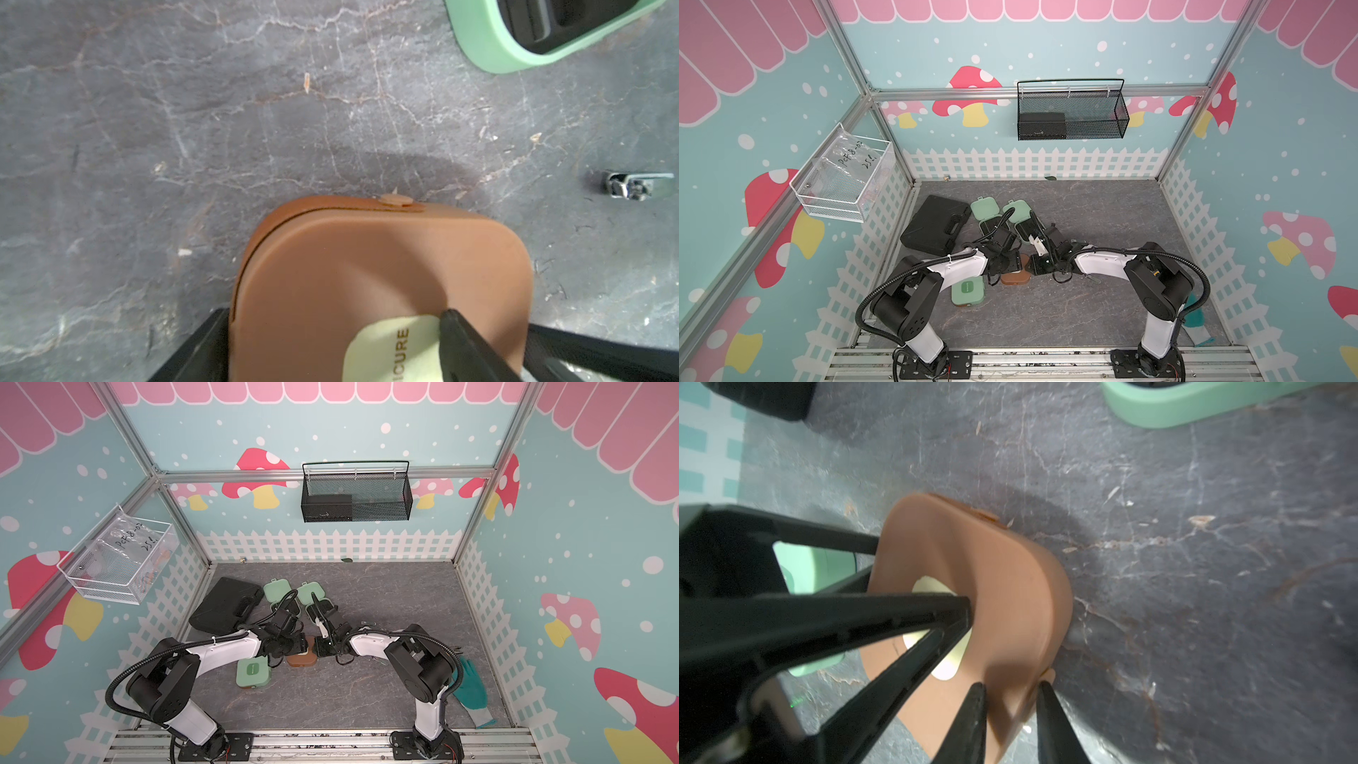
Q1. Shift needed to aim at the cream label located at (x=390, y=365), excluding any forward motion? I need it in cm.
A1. Right 2 centimeters, down 1 centimeter

